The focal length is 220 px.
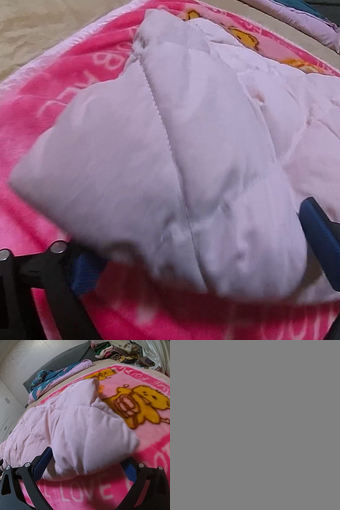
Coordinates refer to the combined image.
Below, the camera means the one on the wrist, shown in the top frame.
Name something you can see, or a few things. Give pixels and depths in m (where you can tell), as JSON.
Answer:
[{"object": "pale pink quilted jacket", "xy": [212, 136], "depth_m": 0.088}, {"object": "bright pink blanket", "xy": [13, 201]}]

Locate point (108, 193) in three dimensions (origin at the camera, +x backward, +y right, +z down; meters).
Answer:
(-0.078, -0.022, 0.009)

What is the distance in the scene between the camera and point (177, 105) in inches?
3.46

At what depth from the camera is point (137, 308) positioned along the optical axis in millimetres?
136

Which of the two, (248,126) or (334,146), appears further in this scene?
(334,146)

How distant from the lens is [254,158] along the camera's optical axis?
0.311ft

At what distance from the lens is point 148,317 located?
0.13 metres

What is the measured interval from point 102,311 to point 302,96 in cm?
23.4

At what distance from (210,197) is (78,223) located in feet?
0.17

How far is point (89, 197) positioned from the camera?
78 mm

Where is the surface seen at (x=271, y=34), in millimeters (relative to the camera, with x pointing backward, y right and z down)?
(-563, 315, -434)

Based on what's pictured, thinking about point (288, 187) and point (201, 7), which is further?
point (201, 7)

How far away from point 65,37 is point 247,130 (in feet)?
1.26

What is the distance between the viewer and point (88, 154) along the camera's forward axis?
0.08 m

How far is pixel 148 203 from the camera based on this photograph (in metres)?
0.08

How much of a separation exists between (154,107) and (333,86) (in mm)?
224

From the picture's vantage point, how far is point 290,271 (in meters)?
0.08

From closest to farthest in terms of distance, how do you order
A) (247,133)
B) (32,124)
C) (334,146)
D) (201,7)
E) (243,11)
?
1. (247,133)
2. (334,146)
3. (32,124)
4. (201,7)
5. (243,11)
